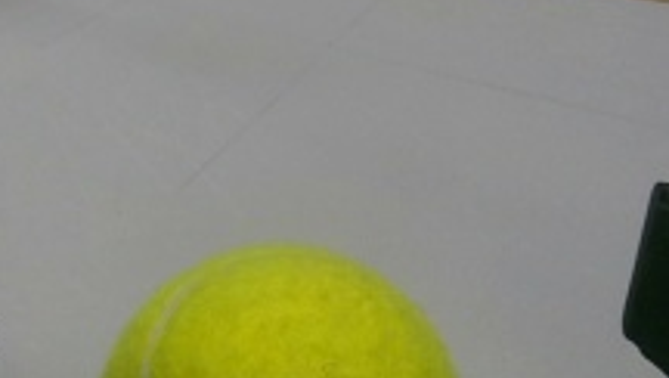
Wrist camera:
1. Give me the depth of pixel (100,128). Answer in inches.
about 9.9 inches
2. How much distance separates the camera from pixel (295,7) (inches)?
about 14.3 inches
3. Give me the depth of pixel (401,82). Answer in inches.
about 12.1 inches
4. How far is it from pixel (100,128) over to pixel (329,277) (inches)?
about 6.8 inches
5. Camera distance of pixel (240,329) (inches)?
about 3.9 inches
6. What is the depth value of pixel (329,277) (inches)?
about 4.3 inches
